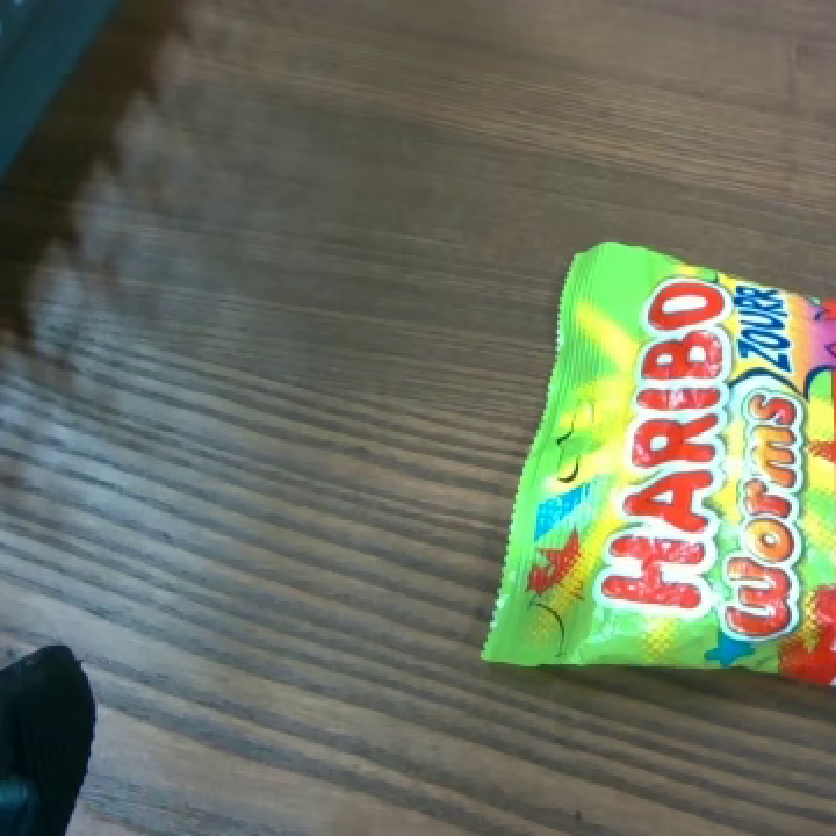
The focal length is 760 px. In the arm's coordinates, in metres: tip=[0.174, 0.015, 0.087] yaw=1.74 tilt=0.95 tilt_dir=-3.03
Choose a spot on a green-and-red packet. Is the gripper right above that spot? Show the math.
Green-and-red packet: pixel (830, 479)
Where the gripper would land: (443, 750)
Gap right in the image ≈ 0.091 m
Gap up in the image ≈ 0.059 m
Image right, in the arm's axes = (cos(yaw), sin(yaw)) = (cos(1.74), sin(1.74)) = (-0.168, 0.986)
Image up, in the arm's axes = (-sin(yaw), cos(yaw)) = (-0.986, -0.168)
Move = gap right × image right + gap up × image up = 0.091 × (-0.168, 0.986) + 0.059 × (-0.986, -0.168) = (-0.073, 0.080) m
Goal = tip + move = (0.174, 0.015) + (-0.073, 0.080) = (0.101, 0.095) m
Length of the move = √((-0.073)² + 0.080²) = 0.108 m
Lined up (within 0.02 m)? 0.108 ≥ 0.02, so no
